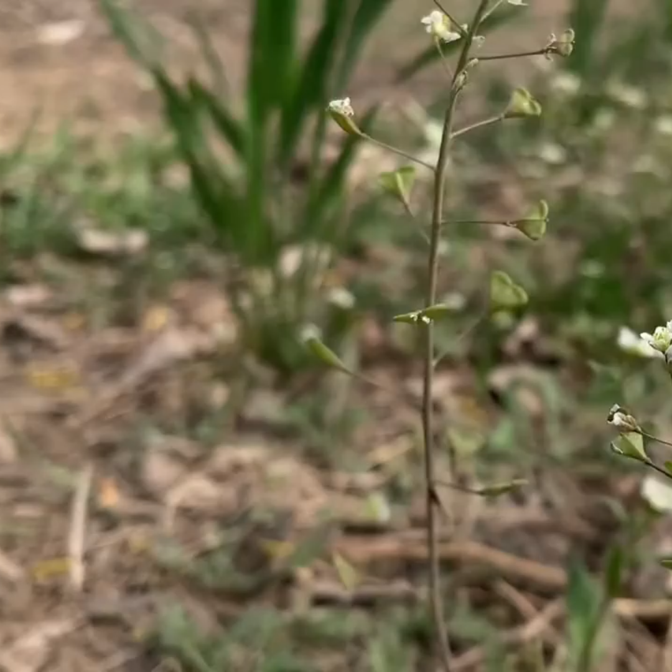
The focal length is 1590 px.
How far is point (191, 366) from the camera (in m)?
0.400
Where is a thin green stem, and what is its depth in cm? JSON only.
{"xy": [518, 55], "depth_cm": 24.6}
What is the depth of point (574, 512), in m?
0.361
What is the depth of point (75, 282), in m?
0.431
